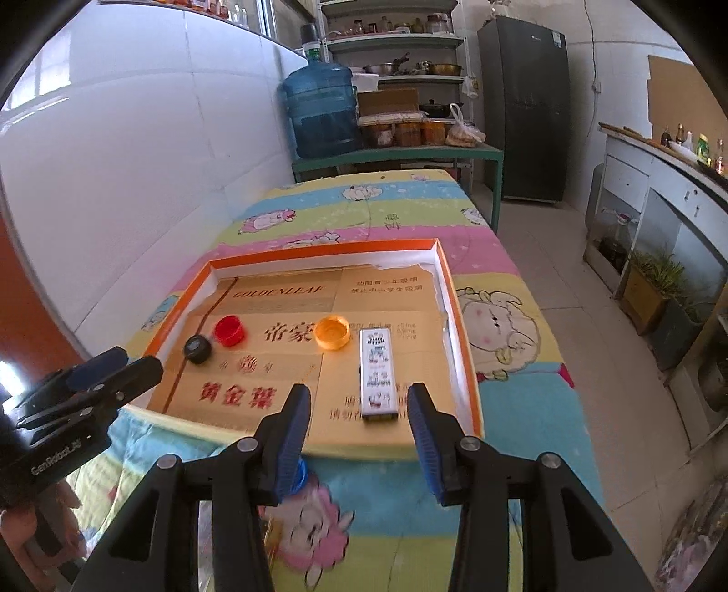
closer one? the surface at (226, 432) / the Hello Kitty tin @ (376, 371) The surface at (226, 432).
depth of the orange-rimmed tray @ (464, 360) 18.9 cm.
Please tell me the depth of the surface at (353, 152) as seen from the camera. 91.5 cm.
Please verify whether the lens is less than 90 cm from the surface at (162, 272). Yes.
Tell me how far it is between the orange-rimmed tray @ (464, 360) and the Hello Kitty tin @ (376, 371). 6.4 cm.
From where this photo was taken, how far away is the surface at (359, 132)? 91.9 cm.
